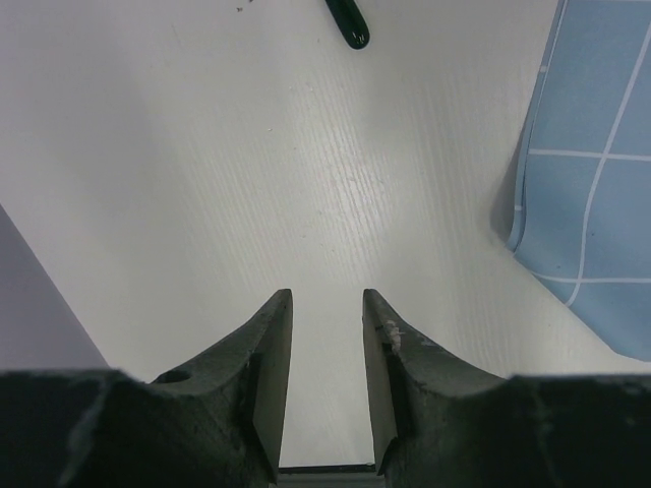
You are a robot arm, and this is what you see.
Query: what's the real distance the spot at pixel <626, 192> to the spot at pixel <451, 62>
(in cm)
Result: 14.0 cm
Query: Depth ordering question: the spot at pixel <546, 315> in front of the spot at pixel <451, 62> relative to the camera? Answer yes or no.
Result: No
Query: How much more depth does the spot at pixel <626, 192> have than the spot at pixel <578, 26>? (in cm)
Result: 3.6 cm
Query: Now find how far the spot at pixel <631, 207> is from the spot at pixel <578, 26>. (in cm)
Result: 11.9 cm
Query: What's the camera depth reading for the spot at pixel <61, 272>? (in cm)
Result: 35.3 cm
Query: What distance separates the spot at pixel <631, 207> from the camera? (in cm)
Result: 25.3 cm
